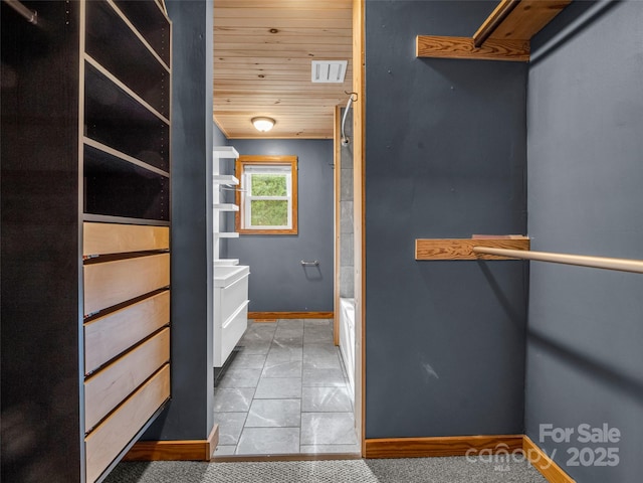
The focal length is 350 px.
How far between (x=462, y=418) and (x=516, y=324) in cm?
52

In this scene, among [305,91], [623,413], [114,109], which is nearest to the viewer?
[623,413]

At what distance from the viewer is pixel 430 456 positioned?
1677mm

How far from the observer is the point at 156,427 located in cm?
165

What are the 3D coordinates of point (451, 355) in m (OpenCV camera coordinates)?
(0.62, 0.54, 1.69)

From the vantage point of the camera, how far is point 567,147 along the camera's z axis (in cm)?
142

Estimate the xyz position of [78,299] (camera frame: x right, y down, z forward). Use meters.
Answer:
(-0.68, 0.16, 0.99)

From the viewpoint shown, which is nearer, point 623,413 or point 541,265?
point 623,413

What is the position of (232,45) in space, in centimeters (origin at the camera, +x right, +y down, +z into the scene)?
(-60, -131, 237)

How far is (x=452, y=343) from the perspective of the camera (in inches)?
66.4

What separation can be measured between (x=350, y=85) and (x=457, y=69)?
1.45 meters

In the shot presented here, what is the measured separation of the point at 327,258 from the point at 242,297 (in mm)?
1621

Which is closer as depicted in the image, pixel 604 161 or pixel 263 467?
pixel 604 161

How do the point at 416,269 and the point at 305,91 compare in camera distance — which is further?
the point at 305,91

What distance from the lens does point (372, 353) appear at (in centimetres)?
167

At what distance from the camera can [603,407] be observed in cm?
126

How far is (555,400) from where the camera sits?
1.49 metres

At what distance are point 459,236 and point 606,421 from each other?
0.86 meters

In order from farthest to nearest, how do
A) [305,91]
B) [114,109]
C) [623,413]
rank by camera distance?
[305,91] > [114,109] > [623,413]

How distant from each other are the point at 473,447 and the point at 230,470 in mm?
1144

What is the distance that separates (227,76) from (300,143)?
1820mm

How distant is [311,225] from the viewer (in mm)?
4613

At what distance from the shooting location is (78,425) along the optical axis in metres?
0.99
